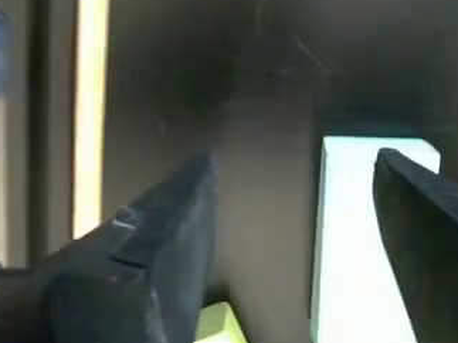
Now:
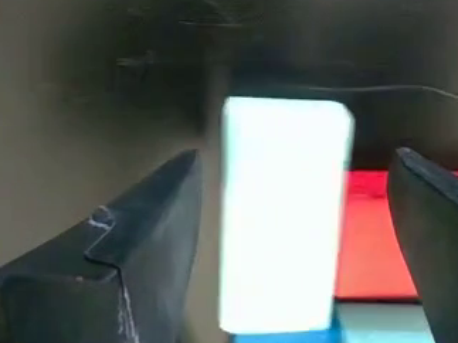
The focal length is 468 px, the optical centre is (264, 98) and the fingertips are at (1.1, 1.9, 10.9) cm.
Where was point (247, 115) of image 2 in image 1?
[341, 150]
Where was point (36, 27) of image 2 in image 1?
[154, 76]
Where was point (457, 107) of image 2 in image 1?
out of view
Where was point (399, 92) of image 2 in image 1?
out of view
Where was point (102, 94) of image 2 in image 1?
[211, 132]
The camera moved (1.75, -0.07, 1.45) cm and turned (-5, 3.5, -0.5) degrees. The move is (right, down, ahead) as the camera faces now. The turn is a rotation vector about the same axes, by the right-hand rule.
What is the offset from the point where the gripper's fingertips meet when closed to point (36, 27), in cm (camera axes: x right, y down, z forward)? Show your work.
Match in image 1: (154, 76)
Lens distortion: small
With the camera's turn undone = (154, 76) rotated by (5, -3.5, 0.5) degrees = (123, 33)
Disparity in x = 123 - 36 = 87 px
Pixels from centre = 123 - 264 = -141 px
Depth = (focal length × move right - pixels from centre × move ahead) / disparity = (468 × 1.75 - (-141) × 1.45) / 87 = (819 - (-204.45)) / 87 = 1023.45 / 87 = 11.8 cm
Right of the camera = (x - centre x) × depth / focal length = (36 - 264) × 11.8 / 468 = -5.7 cm
Down from the camera = (y - centre y) × depth / focal length = (27 - 98) × 11.8 / 468 = -1.8 cm
Offset = (right, down, depth) - fingertips = (-5.7, -1.8, 11.8) - (1.1, 1.9, 10.9) = (-6.8, -3.7, 0.9) cm
Between the fingers? no
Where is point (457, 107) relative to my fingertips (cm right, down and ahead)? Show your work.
Match in image 1: out of view, so can't triangulate
Depth ≈ 12.5 cm
Right of the camera = (x - centre x) × depth / focal length = (457 - 264) × 12.5 / 468 = 5.2 cm
Down from the camera = (y - centre y) × depth / focal length = (107 - 98) × 12.5 / 468 = 0.2 cm
Offset = (right, down, depth) - fingertips = (5.2, 0.2, 12.5) - (1.1, 1.9, 10.9) = (4.1, -1.7, 1.6) cm
Between the fingers? no
